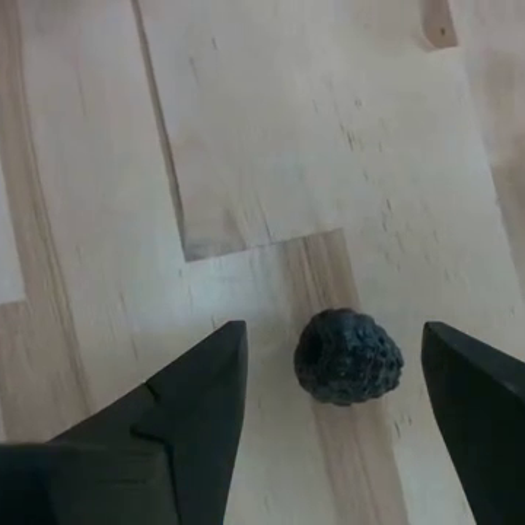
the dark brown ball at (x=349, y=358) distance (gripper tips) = 0.4 centimeters
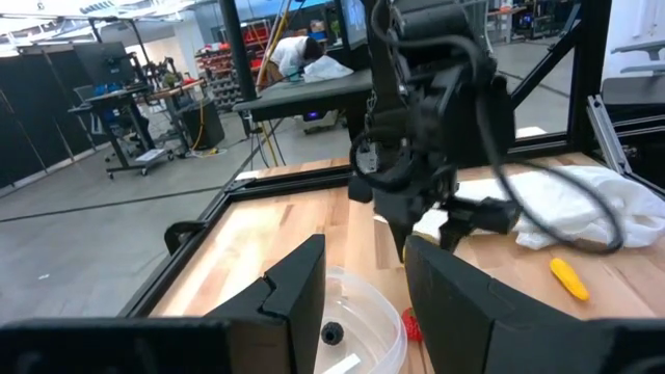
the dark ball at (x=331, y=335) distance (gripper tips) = 27.9 centimeters
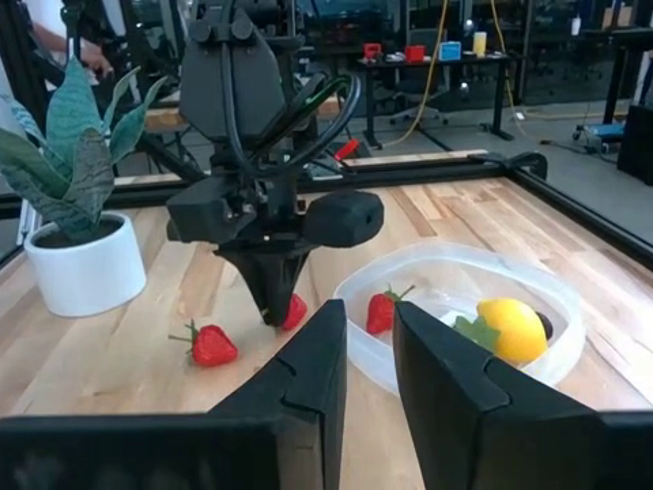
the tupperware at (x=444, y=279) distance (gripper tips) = 33.4 centimeters
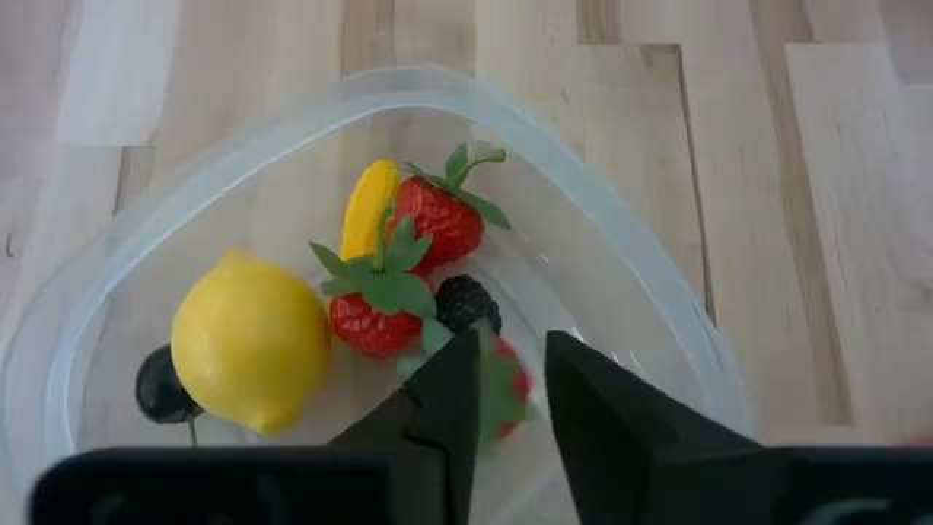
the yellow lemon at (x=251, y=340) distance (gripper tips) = 7.1 centimeters
